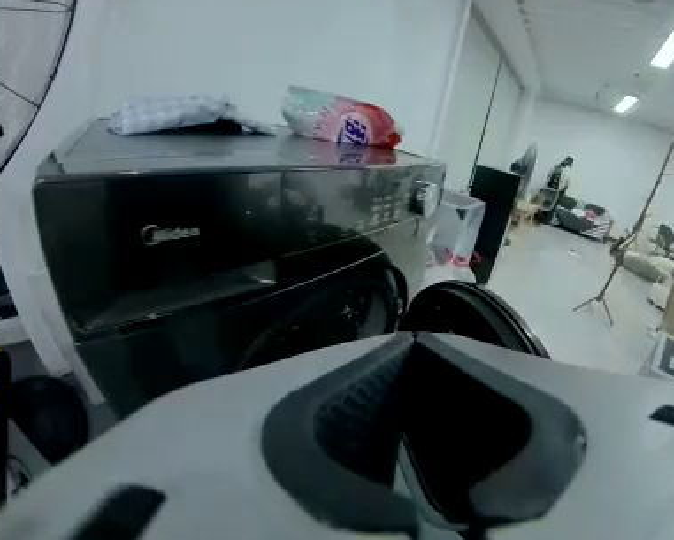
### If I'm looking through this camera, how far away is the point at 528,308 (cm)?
194 centimeters.

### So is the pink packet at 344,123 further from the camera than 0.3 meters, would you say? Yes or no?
Yes.

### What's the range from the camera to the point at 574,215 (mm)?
3539 millimeters.

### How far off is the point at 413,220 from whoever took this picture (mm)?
451 millimeters.

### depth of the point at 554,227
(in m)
3.87 meters.

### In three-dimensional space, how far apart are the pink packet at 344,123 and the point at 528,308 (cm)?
225 centimeters.

